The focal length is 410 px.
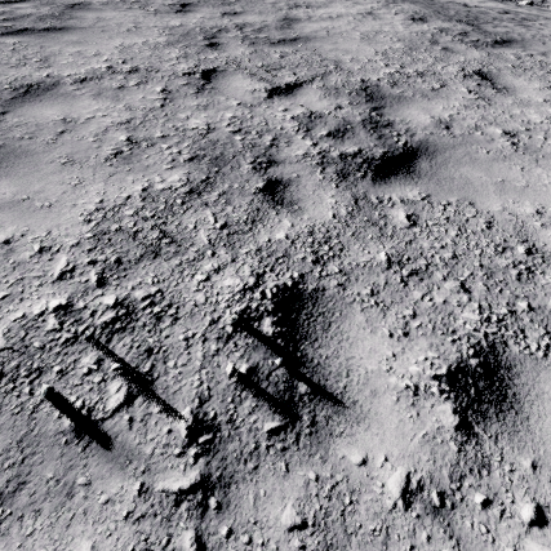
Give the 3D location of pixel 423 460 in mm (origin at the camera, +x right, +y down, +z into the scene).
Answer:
(650, 815, 1990)

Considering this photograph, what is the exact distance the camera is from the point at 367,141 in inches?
170

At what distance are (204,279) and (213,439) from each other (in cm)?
101

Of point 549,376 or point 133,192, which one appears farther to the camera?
point 133,192

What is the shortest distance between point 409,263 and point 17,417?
8.18ft

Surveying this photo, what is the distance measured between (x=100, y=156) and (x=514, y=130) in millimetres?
4513

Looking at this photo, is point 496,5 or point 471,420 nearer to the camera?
point 471,420

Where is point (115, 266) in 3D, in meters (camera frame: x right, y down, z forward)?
(-1.03, -0.06, 2.57)

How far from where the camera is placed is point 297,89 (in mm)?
5185

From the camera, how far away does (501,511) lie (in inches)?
74.3

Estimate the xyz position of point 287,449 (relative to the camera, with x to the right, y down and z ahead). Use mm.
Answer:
(41, 770, 1923)

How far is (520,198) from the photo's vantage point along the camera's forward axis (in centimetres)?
379

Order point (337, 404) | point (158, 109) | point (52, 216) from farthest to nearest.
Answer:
point (158, 109)
point (52, 216)
point (337, 404)

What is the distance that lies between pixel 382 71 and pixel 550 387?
16.9ft

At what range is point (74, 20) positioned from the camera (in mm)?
6355

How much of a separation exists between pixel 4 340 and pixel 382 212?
2.77m

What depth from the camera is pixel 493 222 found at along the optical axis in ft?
11.4

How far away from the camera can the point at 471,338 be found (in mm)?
2550

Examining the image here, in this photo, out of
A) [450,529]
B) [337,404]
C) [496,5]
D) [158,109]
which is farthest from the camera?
[496,5]

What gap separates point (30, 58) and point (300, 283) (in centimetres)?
497

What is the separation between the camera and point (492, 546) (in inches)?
70.4

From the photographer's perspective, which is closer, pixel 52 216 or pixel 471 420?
pixel 471 420

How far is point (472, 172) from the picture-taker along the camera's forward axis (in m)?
4.06
